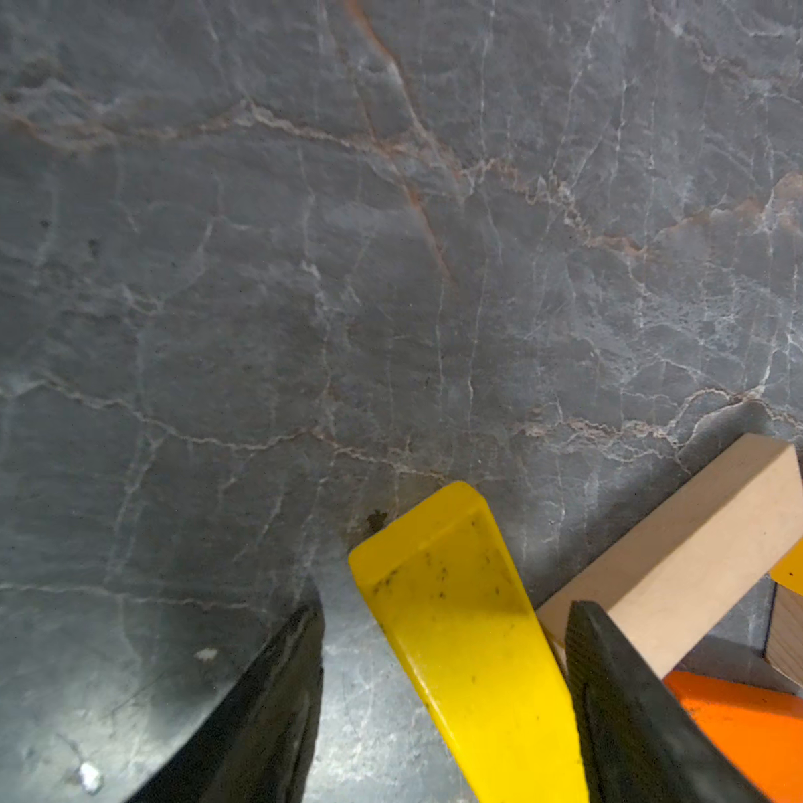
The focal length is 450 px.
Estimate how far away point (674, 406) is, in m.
0.13
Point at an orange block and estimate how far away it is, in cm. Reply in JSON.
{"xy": [776, 737], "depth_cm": 14.4}
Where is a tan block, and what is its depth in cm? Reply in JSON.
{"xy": [682, 567], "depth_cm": 11.7}
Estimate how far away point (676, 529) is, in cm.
12.0
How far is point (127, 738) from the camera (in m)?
0.08
